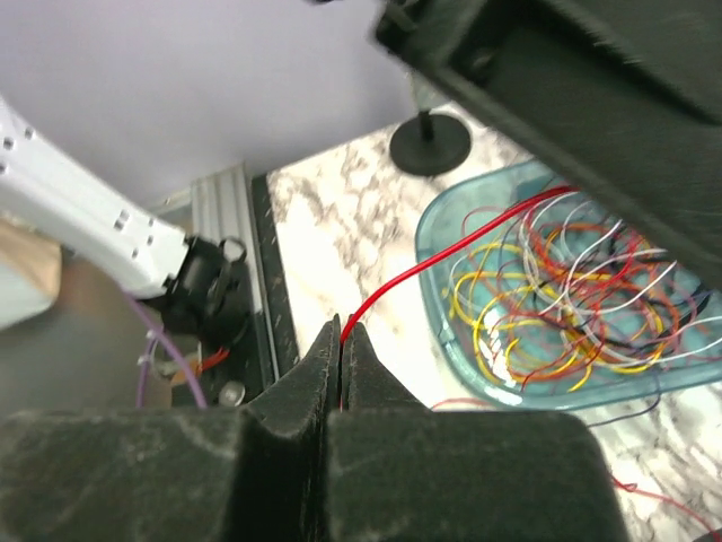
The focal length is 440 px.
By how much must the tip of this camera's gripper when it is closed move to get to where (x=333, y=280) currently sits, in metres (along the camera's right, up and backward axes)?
(-0.032, 0.011, -0.400)

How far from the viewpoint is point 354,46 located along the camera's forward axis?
600 mm

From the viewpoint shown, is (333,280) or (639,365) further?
(333,280)

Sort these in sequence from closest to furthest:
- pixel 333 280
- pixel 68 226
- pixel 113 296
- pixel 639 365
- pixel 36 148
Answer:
pixel 36 148
pixel 68 226
pixel 639 365
pixel 333 280
pixel 113 296

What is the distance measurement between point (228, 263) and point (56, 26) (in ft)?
1.124

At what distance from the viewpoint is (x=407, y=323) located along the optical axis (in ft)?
1.614

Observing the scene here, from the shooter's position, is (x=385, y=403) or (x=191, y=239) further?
(x=191, y=239)

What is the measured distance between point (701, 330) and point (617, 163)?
16.43 inches

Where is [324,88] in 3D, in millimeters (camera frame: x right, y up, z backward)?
(-57, 267, -639)

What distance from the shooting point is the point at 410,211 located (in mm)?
575

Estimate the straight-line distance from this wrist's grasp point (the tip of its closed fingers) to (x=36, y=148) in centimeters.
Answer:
30.6

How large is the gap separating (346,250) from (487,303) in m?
0.191

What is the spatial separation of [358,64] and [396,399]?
0.626m

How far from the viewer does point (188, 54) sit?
559mm

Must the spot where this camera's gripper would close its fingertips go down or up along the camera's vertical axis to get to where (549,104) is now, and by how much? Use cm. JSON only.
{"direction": "up", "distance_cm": 5.6}

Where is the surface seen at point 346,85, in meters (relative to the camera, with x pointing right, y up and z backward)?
(-0.025, 0.274, -0.642)

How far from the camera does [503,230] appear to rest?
1.632 ft

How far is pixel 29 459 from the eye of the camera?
3.2 cm

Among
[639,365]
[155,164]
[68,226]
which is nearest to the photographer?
[68,226]

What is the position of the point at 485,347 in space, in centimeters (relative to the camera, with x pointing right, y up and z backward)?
(12.3, -7.5, -44.8)

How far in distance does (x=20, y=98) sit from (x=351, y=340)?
64.8 cm

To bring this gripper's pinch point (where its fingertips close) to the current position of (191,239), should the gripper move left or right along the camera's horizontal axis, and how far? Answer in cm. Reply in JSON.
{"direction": "left", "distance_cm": 16.4}

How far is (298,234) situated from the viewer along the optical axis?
1.982ft

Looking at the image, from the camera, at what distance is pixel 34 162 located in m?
0.314

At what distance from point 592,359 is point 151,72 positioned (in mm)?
612

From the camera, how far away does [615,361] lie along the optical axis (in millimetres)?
401

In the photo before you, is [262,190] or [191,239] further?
[262,190]
